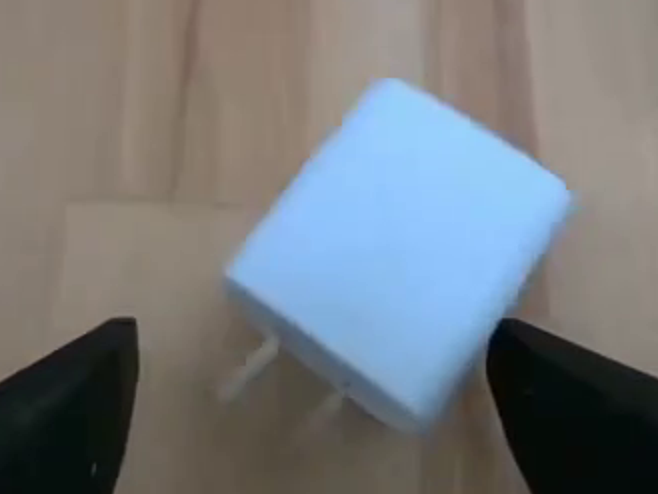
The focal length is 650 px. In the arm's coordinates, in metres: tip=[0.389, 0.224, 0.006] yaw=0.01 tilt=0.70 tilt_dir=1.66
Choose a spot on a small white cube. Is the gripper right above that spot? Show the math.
Small white cube: at (395, 249)
Spot straight below the gripper: (310, 344)
Error right in the picture ≈ 0.013 m
Error up in the picture ≈ 0.013 m
Picture right, in the arm's axes = (cos(yaw), sin(yaw)) = (cos(0.01), sin(0.01)) = (1.000, 0.010)
Picture up, in the arm's axes = (-sin(yaw), cos(yaw)) = (-0.010, 1.000)
Move = error right * picture right + error up * picture up = 0.013 * (1.000, 0.010) + 0.013 * (-0.010, 1.000) = (0.013, 0.013) m
Target = tip + move = (0.389, 0.224) + (0.013, 0.013) = (0.402, 0.237) m
Distance to move = sqrt(0.013^2 + 0.013^2) = 0.018 m
Lined up (within 0.02 m)? 0.018 < 0.02, so yes
